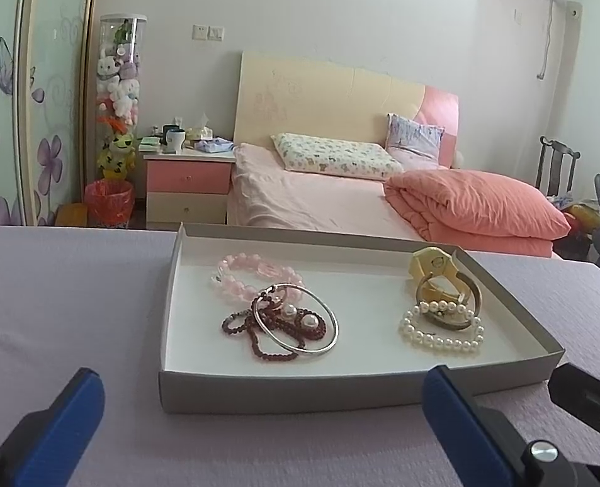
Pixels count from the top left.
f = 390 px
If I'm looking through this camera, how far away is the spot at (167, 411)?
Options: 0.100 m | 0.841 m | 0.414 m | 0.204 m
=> 0.204 m
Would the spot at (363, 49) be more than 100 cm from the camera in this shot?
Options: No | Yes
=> Yes
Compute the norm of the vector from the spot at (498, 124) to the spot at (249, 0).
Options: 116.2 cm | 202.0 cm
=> 202.0 cm
